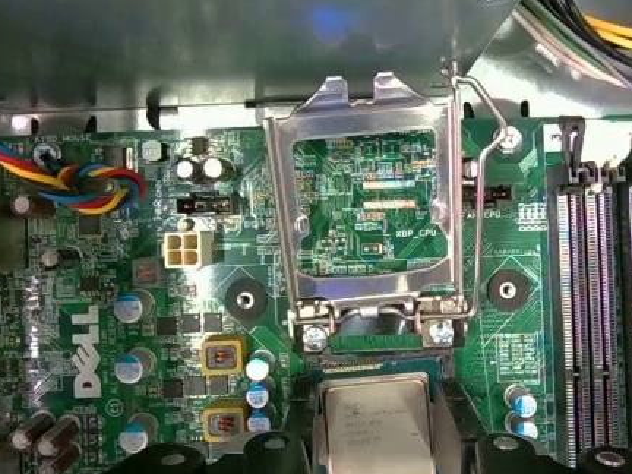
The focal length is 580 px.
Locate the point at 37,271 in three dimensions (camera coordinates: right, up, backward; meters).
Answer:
(-0.080, -0.010, -0.173)

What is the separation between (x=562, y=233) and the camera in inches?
6.31

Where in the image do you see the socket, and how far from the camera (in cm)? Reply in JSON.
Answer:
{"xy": [372, 326], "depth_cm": 16.3}

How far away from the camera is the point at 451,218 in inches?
5.87

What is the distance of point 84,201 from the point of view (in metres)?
0.16

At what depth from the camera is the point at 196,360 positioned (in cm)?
17.1

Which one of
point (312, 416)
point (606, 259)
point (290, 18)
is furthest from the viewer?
point (606, 259)

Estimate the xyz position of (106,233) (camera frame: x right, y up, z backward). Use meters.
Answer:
(-0.060, 0.001, -0.172)

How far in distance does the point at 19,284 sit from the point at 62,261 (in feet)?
0.07

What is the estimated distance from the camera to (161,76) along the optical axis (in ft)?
0.47

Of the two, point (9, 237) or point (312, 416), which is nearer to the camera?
point (312, 416)

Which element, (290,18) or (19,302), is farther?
(19,302)

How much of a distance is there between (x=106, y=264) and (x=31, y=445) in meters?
0.05

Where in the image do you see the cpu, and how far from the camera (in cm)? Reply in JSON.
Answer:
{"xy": [378, 433], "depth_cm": 16.0}

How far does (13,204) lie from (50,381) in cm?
5.2

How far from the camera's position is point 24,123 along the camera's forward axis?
18.1 centimetres

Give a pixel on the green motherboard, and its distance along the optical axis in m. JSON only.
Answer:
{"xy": [97, 283], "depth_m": 0.172}

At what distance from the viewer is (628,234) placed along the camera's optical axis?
0.16 metres

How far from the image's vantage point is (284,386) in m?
0.17

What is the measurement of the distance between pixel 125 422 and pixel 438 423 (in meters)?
0.09
